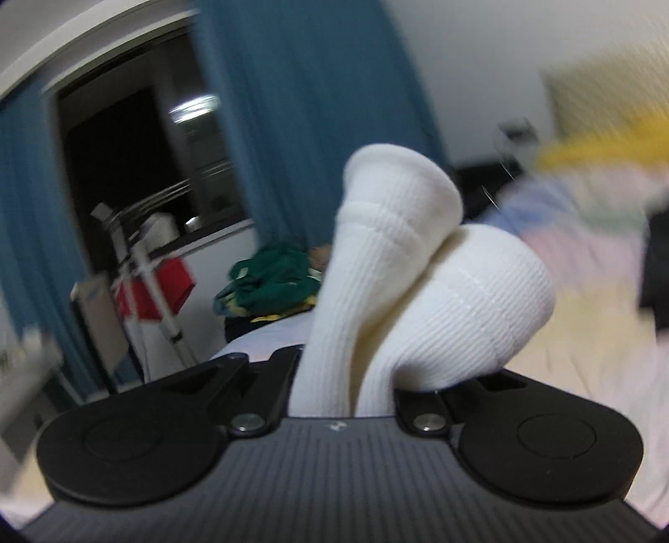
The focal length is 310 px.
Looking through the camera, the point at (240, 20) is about 1.42 m away.
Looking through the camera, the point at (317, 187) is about 1.79 m away.
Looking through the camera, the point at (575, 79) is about 0.81 m away.
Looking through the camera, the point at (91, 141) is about 1.55 m away.
